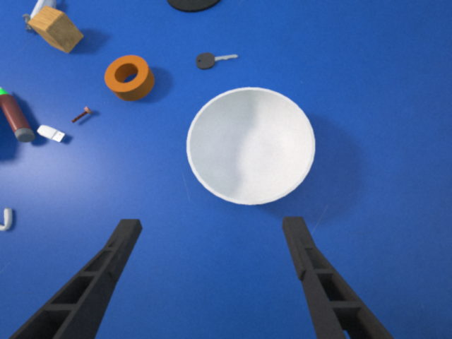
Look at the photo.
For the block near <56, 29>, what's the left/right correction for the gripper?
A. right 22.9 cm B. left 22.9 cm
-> B. left 22.9 cm
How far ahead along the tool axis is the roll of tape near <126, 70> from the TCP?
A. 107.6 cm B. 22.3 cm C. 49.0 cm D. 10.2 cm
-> B. 22.3 cm
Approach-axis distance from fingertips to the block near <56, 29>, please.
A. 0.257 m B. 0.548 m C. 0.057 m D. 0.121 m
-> A. 0.257 m
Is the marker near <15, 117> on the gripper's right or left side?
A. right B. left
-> B. left
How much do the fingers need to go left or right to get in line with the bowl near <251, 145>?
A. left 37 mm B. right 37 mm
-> B. right 37 mm
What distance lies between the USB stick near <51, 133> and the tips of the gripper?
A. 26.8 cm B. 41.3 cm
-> A. 26.8 cm
